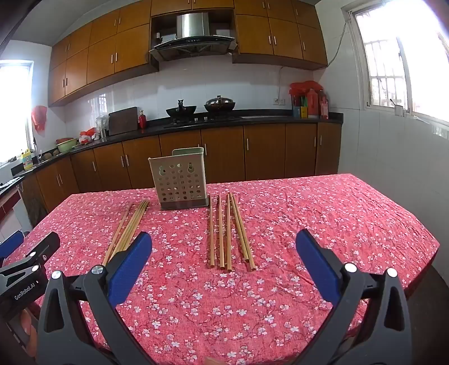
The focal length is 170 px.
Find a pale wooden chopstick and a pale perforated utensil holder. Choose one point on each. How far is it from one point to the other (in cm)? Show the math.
Pale wooden chopstick: pixel (123, 218), depth ≈ 39.5 cm
Pale perforated utensil holder: pixel (178, 175), depth ≈ 40.4 cm
Difference in the image plane ≈ 19.2 cm
Depth difference = 40.4 − 39.5 = 0.9 cm
Straight-line distance = √(difference in the image plane² + depth difference²) = √(19.2² + 0.9²) = 19.2 cm
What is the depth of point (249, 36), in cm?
130.9
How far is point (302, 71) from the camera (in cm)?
181.5
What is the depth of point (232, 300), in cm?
20.1
